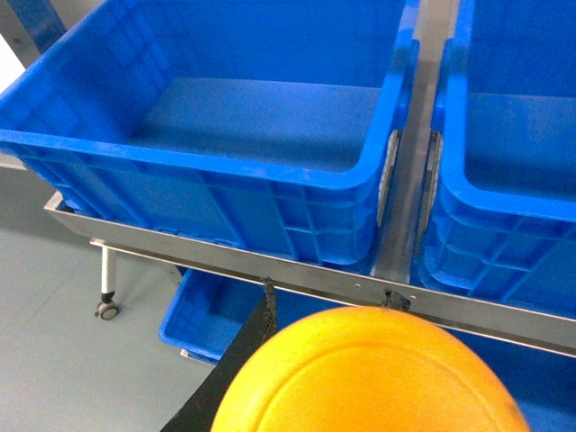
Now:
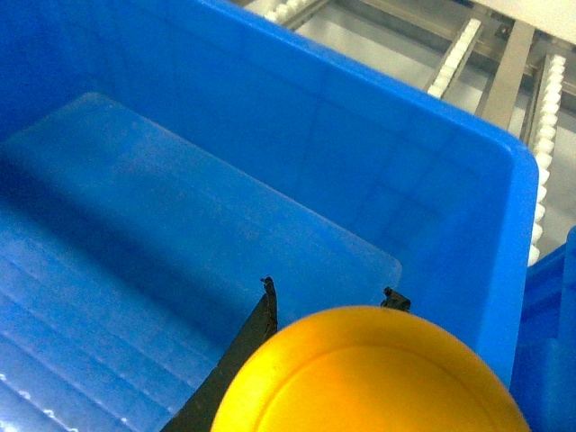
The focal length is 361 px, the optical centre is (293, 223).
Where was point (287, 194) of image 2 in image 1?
[311, 82]
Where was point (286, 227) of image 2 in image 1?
[317, 99]
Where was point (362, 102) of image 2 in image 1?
out of view
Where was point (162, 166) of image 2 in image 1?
[233, 98]
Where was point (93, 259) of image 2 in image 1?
[217, 151]
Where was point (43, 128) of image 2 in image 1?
[159, 105]
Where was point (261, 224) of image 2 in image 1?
[302, 103]
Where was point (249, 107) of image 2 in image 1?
[270, 31]
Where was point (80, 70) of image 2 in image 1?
[166, 65]
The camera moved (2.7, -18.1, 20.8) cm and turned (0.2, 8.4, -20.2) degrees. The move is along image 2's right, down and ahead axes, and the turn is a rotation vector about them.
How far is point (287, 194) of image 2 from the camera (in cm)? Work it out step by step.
Same point in image 1: (311, 82)
Lens distortion: small
Without the rotation = (311, 82) rotated by (-0.2, -8.4, 20.2) degrees = (306, 90)
Parallax in y = 90 - 194 = -104 px
Pixels from centre = 90 - 223 = -133 px
Depth = (focal length × move down - pixels from centre × move ahead) / parallax = (361 × (-18.1) - (-133) × 20.8) / (-104) = (-6534.1 - (-2766.4)) / (-104) = -3767.7 / (-104) = 36.2 cm
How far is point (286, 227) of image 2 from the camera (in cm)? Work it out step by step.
Same point in image 1: (317, 99)
Lens distortion: small
Without the rotation = (317, 99) rotated by (-0.2, -8.4, 20.2) degrees = (306, 108)
Parallax in y = 108 - 227 = -119 px
Pixels from centre = 108 - 223 = -115 px
Depth = (focal length × move down - pixels from centre × move ahead) / parallax = (361 × (-18.1) - (-115) × 20.8) / (-119) = (-6534.1 - (-2392)) / (-119) = -4142.1 / (-119) = 34.8 cm
